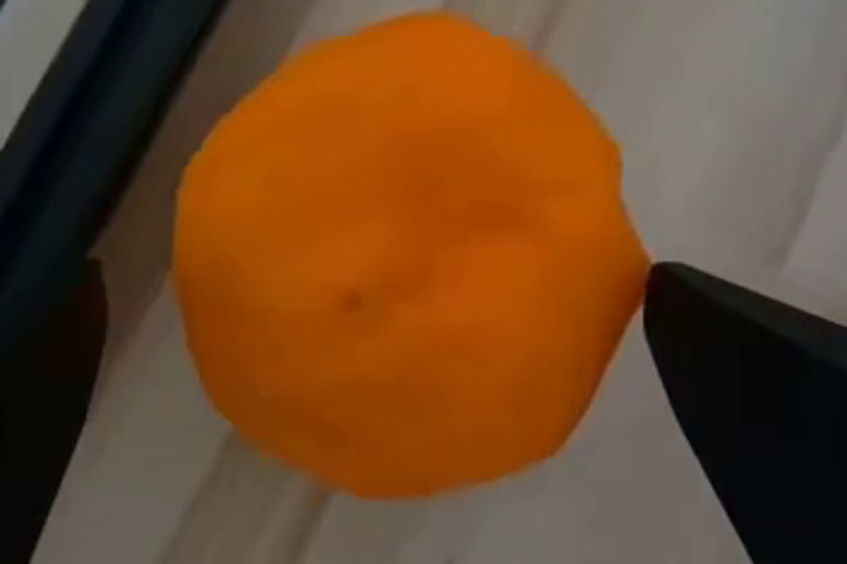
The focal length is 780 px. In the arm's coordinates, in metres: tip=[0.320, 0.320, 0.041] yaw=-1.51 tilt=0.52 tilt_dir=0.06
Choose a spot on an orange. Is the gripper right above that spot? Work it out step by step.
Orange: at (401, 253)
Going straight down, the gripper lands at: (394, 304)
Offset right in the picture ~ 0.000 m
Offset up in the picture ~ 0.006 m
Picture right, in the arm's axes = (cos(yaw), sin(yaw)) = (cos(-1.51), sin(-1.51)) = (0.061, -0.998)
Picture up, in the arm's axes = (-sin(yaw), cos(yaw)) = (0.998, 0.061)
Move = offset right * picture right + offset up * picture up = 0.000 * (0.061, -0.998) + 0.006 * (0.998, 0.061) = (0.006, 0.000) m
New position = tip + move = (0.320, 0.320) + (0.006, 0.000) = (0.326, 0.320) m
Length of the move = sqrt(0.006**2 + 0.000**2) = 0.006 m
Lined up (within 0.02 m)? 0.006 < 0.02, so yes
